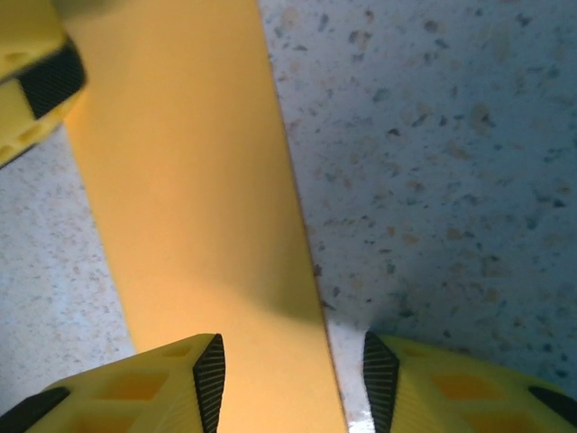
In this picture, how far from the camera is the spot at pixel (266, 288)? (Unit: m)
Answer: 0.107 metres
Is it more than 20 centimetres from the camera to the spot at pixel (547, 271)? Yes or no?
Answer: No
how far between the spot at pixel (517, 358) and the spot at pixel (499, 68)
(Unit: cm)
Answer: 5.9 centimetres
